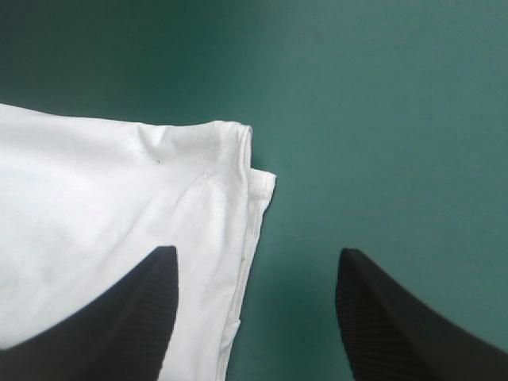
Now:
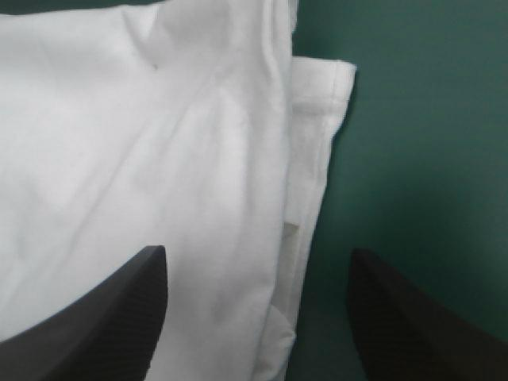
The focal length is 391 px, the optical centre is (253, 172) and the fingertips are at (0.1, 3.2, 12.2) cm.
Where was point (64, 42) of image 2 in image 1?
[91, 138]
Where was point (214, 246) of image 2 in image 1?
[204, 264]
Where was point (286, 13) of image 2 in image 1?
[247, 148]
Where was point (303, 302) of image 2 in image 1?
[244, 304]
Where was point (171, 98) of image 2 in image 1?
[171, 182]
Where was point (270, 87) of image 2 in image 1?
[241, 184]
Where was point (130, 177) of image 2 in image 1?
[145, 227]
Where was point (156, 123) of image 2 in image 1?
[159, 196]
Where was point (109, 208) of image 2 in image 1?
[128, 246]
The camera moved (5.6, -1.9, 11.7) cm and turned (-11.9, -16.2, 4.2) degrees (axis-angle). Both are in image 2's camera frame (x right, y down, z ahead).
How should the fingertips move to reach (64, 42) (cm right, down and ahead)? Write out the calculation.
Match in image 1: (91, 138)
Lens distortion: small
With the camera's turn undone = (91, 138) rotated by (11.9, 16.2, -4.2) degrees = (202, 66)
Disparity in x = 202 − 64 = 138 px
Pixels from centre = 202 − 253 = -51 px
Depth = (focal length × move right − pixels from centre × move ahead) ÷ disparity = (391 × 5.6 − (-51) × 11.7) ÷ 138 = (2189.6 − (-596.7)) ÷ 138 = 2786.3 ÷ 138 = 20.2 cm
Right of the camera ≈ -9.6 cm
Down from the camera ≈ -6.6 cm
Offset = (right, down, depth) − fingertips = (-9.6, -6.6, 20.2) − (0.1, 3.2, 12.2) = (-9.7, -9.8, 8.0) cm
Would the fingertips close on that exact spot? no
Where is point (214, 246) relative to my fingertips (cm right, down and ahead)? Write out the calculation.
Match in image 1: (204, 264)
Lens distortion: small
With the camera's turn undone = (204, 264) rotated by (11.9, 16.2, -4.2) degrees = (319, 180)
Disparity in x = 319 − 214 = 105 px
Pixels from centre = 319 − 253 = 66 px
Depth = (focal length × move right − pixels from centre × move ahead) ÷ disparity = (391 × 5.6 − 66 × 11.7) ÷ 105 = (2189.6 − 772.2) ÷ 105 = 1417.4 ÷ 105 = 13.5 cm
Right of the camera = (x − centre x) × depth ÷ focal length = (214 − 253) × 13.5 ÷ 391 = -1.3 cm
Down from the camera = (y − centre y) × depth ÷ focal length = (246 − 172) × 13.5 ÷ 391 = 2.6 cm
Offset = (right, down, depth) − fingertips = (-1.3, 2.6, 13.5) − (0.1, 3.2, 12.2) = (-1.4, -0.6, 1.3) cm
Would the fingertips close on that exact spot? maybe
